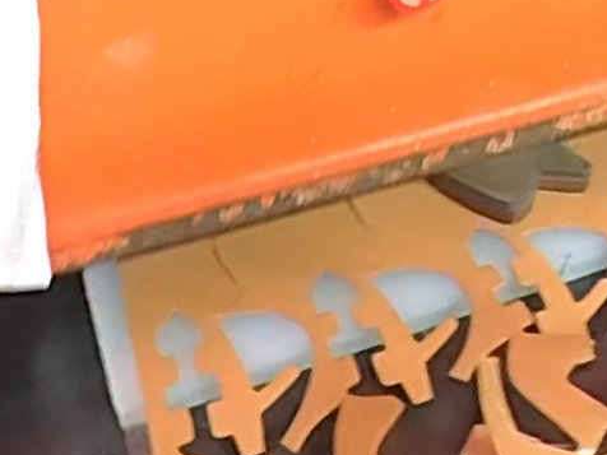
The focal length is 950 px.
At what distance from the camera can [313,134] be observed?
0.617m

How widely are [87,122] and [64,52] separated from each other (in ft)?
0.145

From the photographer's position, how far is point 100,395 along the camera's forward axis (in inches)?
24.13

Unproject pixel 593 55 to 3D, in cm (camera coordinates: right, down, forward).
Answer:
(23.0, -13.7, 74.3)

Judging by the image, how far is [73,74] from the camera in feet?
1.759

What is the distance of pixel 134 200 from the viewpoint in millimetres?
589

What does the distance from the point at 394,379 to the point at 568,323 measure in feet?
0.390

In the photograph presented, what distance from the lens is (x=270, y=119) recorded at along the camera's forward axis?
596mm

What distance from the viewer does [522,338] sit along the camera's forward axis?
22.23 inches

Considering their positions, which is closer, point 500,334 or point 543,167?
point 500,334

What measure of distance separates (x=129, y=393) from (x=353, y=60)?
252 mm

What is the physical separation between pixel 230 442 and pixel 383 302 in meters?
0.135

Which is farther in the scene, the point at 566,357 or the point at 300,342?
the point at 300,342

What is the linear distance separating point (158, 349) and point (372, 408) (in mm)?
144

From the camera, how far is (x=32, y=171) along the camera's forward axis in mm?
492

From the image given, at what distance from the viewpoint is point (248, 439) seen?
567 mm

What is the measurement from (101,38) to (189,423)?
0.228m

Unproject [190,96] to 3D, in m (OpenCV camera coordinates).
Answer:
(-0.066, -0.078, 0.563)

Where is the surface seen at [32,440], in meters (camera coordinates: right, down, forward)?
(-0.170, 0.134, 0.608)

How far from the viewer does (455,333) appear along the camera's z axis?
1.969 feet
